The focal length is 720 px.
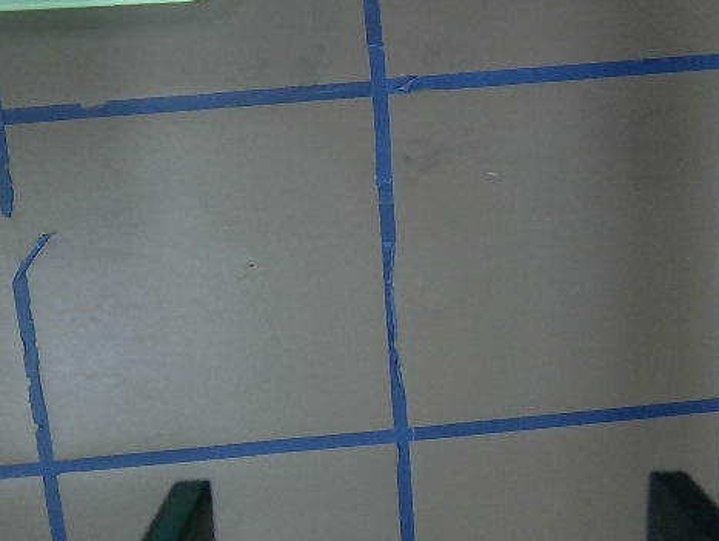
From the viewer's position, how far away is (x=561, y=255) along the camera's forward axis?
0.479 metres

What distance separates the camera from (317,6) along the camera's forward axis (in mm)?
437

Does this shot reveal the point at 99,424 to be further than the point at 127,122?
Yes

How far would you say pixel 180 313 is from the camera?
479 mm

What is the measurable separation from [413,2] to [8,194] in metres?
0.284

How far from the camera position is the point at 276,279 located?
0.476 meters

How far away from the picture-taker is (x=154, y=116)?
449mm

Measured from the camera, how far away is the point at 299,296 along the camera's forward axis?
479 mm

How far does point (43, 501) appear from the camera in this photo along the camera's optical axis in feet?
1.659

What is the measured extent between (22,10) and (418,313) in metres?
0.313

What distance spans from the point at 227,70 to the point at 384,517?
0.326m

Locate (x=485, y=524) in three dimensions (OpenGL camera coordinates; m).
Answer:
(0.091, -0.183, -0.522)

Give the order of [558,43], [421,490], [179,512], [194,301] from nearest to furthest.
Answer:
[179,512] → [558,43] → [194,301] → [421,490]

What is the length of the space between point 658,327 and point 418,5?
272 mm

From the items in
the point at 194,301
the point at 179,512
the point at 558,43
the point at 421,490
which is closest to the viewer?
the point at 179,512

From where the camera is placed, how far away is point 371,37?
0.442 m

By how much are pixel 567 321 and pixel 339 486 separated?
0.644 ft

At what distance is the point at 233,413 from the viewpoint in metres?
0.496

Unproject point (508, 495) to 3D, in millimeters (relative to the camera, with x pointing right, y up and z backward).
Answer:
(107, -161, -518)

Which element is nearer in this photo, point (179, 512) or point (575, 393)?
point (179, 512)

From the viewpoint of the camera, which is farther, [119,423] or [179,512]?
[119,423]

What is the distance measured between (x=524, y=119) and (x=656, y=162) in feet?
0.309

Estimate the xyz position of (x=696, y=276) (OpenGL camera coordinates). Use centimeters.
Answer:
(23.1, -0.4, -48.5)
